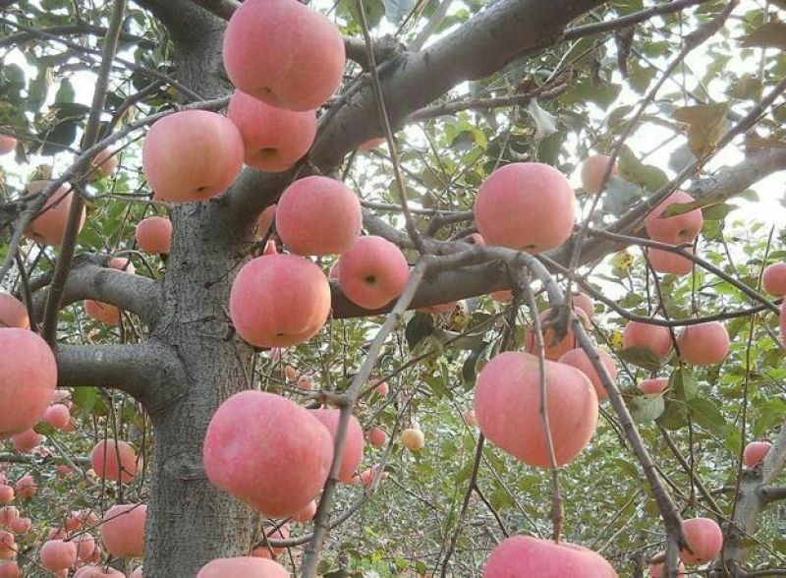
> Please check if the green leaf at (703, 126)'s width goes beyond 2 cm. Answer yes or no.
yes
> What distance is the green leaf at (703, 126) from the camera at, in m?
about 0.945 m
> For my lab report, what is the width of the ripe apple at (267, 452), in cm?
about 7.7 cm
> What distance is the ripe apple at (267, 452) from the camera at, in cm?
about 74.4 cm
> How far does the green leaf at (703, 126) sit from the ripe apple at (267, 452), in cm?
about 48.4 cm
